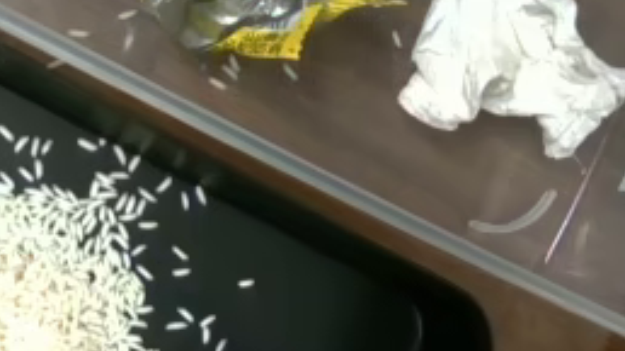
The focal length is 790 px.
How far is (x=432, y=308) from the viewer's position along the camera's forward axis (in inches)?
11.24

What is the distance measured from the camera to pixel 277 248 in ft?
0.918

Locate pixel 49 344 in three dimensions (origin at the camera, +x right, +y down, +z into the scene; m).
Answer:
(-0.087, 0.056, 0.262)

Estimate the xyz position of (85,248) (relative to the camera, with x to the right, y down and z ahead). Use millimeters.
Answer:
(-75, 24, 264)

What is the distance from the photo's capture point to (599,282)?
28.0 centimetres

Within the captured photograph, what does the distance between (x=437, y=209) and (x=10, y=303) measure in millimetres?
152

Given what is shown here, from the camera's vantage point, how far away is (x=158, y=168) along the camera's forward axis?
26.9 centimetres

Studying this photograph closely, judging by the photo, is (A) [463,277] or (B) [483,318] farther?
(A) [463,277]

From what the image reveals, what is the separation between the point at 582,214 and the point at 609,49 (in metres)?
0.067

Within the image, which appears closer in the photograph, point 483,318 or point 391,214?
point 391,214

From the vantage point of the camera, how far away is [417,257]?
0.965 ft

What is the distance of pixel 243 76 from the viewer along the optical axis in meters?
0.276

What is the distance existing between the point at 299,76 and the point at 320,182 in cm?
9.7

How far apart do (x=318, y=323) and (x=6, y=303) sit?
106 mm

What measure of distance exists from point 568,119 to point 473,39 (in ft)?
0.146

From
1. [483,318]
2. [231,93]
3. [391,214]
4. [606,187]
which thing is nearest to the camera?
[391,214]

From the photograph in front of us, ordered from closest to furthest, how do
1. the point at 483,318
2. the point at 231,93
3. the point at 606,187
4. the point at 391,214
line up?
the point at 391,214
the point at 483,318
the point at 231,93
the point at 606,187

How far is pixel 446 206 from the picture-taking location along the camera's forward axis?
11.56 inches

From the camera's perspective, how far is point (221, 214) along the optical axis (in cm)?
27.5

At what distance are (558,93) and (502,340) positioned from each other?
99 millimetres

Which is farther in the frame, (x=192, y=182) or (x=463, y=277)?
(x=463, y=277)

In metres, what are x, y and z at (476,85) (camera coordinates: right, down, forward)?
(0.057, -0.031, 0.271)

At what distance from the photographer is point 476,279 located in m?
0.302
